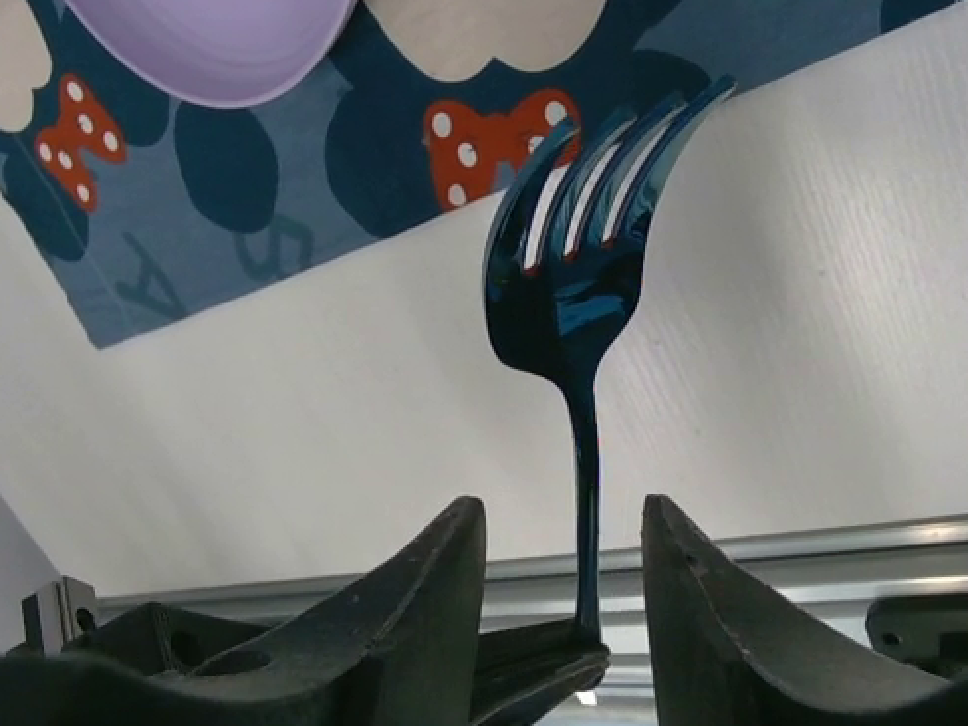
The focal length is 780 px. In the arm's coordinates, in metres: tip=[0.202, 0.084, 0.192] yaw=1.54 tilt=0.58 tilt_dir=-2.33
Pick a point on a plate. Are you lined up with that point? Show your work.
Plate: at (221, 8)
Going straight down, the gripper lands at: (779, 247)
Gap right in the picture ≈ -0.258 m
Gap up in the picture ≈ 0.075 m
Picture right, in the arm's axes = (cos(yaw), sin(yaw)) = (cos(1.54), sin(1.54)) = (0.031, 1.000)
Picture up, in the arm's axes = (-sin(yaw), cos(yaw)) = (-1.000, 0.031)
Move = gap right × picture right + gap up × picture up = -0.258 × (0.031, 1.000) + 0.075 × (-1.000, 0.031) = (-0.083, -0.256) m
Goal = tip + move = (0.202, 0.084) + (-0.083, -0.256) = (0.119, -0.172) m
Distance to move = √((-0.083)² + (-0.256)²) = 0.269 m
Lined up (within 0.02 m)? 0.269 ≥ 0.02, so no
